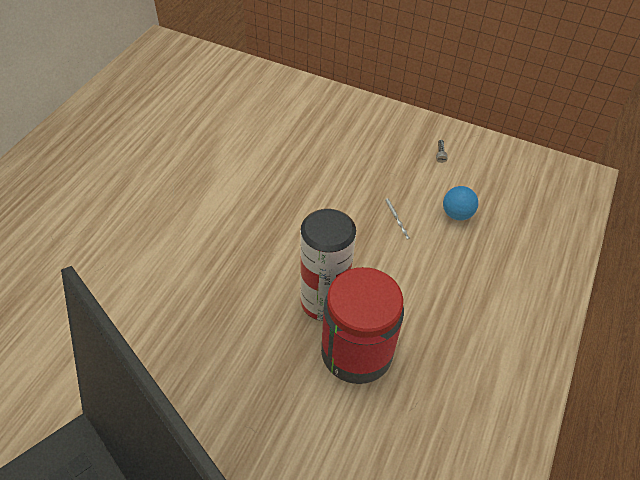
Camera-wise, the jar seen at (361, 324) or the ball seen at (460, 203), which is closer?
Should be the jar.

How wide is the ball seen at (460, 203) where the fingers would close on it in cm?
Roughly 4.0cm.

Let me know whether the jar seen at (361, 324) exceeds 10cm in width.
no

